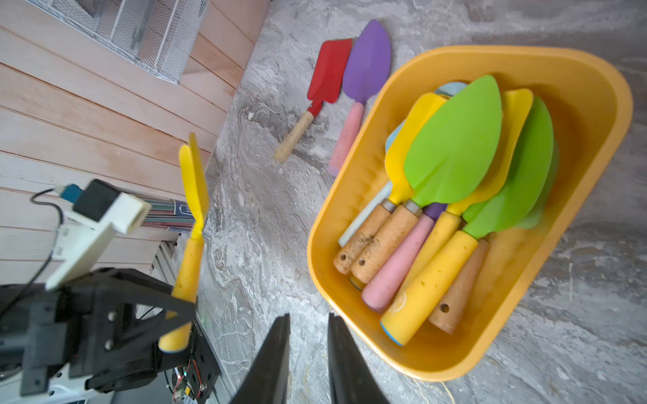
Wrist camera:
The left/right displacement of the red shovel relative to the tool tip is 19 millimetres right.
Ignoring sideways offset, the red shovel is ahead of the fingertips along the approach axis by 340 millimetres.
